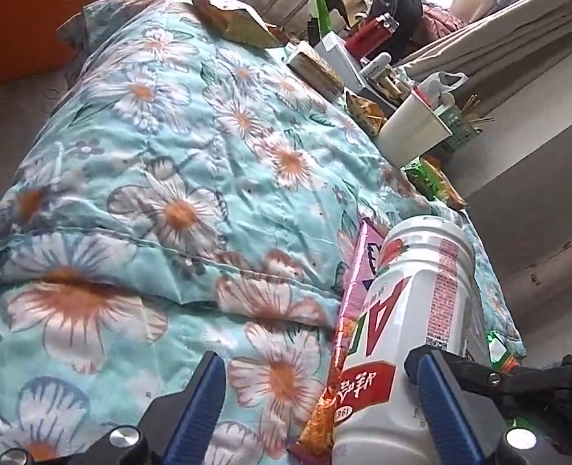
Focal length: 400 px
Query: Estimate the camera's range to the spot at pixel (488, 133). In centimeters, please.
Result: 145.7
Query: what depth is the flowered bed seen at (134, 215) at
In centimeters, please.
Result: 18.2
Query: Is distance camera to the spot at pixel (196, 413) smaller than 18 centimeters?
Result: Yes.
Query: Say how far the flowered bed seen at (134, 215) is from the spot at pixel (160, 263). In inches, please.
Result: 1.0
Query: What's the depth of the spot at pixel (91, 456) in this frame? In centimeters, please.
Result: 6.5
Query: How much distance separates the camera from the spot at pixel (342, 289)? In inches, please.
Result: 10.4
